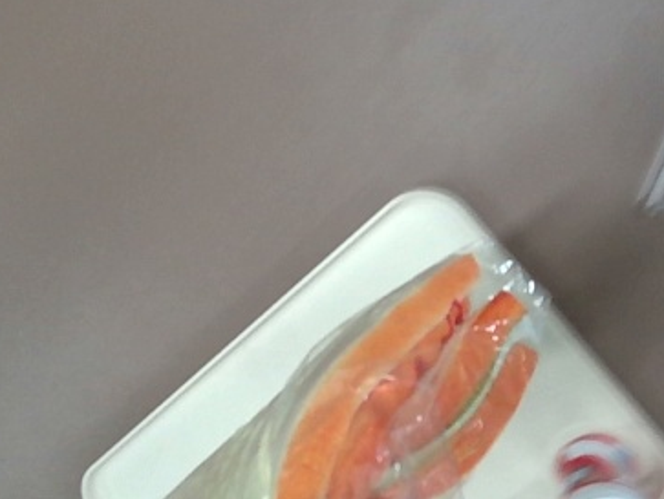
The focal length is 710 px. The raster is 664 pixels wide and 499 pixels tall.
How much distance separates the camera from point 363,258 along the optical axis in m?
0.46

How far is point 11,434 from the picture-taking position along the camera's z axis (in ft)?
1.89

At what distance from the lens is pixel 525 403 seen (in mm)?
454

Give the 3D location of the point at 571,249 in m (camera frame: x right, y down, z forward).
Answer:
(0.149, 0.000, 0.428)

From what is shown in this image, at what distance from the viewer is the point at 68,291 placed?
1.742ft

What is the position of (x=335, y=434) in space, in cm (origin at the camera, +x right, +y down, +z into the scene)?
(0.1, 3.7, 14.1)

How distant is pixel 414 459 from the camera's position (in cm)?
14.6

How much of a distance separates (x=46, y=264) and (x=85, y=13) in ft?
0.59

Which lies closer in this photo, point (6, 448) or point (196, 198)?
point (196, 198)

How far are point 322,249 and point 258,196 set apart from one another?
0.06 metres

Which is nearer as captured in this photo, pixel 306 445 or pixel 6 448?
pixel 306 445

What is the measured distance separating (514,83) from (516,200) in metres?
0.07

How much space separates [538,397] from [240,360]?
0.21m

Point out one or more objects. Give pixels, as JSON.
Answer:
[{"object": "tray", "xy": [202, 443]}]

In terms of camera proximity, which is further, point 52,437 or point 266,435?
point 52,437

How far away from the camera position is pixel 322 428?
142 mm

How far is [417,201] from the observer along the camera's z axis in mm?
444

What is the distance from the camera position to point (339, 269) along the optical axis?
46.9 centimetres
